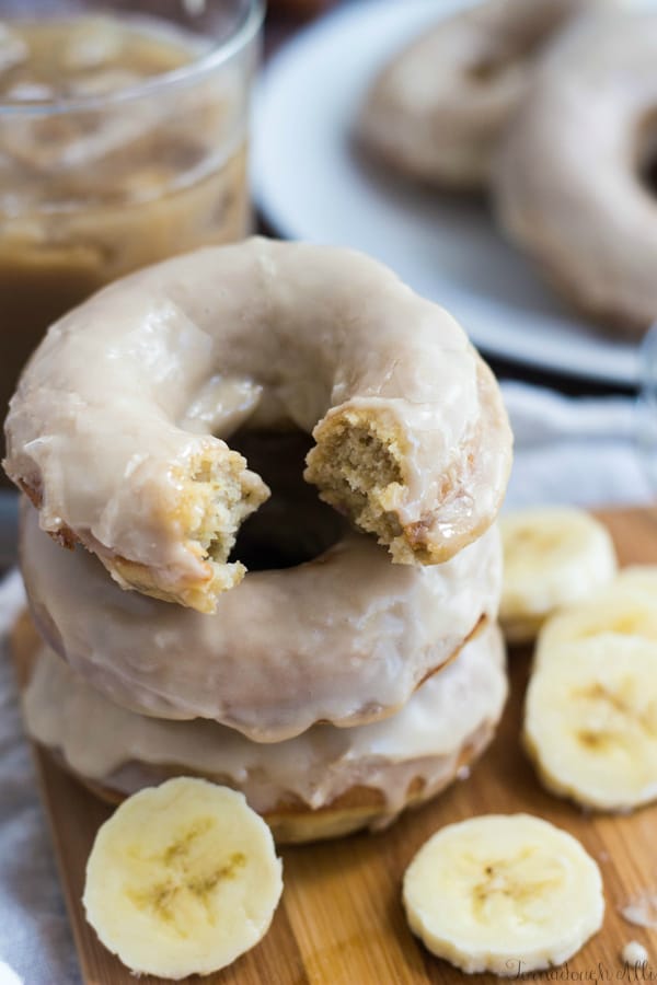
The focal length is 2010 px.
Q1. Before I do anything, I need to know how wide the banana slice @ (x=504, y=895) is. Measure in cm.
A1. 3.1 cm

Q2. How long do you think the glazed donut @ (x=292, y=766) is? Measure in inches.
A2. 2.9 in

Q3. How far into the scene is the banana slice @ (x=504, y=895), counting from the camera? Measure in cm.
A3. 31.7 cm

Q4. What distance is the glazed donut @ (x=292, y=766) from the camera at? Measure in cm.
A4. 32.2 cm

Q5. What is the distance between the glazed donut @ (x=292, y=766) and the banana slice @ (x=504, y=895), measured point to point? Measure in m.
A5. 0.039 m

